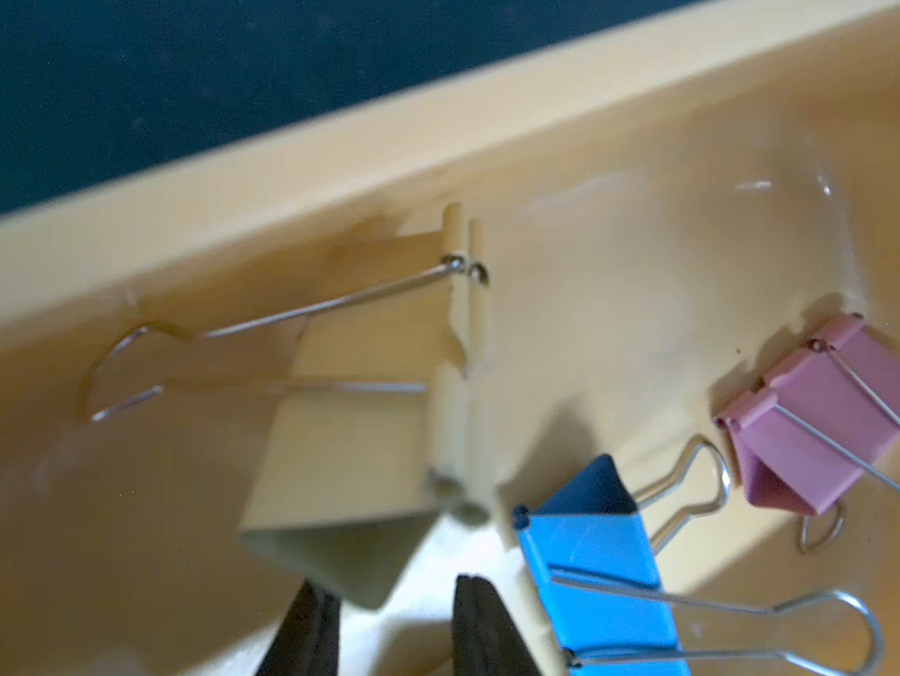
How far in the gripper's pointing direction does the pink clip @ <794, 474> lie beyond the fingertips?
3.7 centimetres.
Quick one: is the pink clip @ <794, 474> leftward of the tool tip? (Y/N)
N.
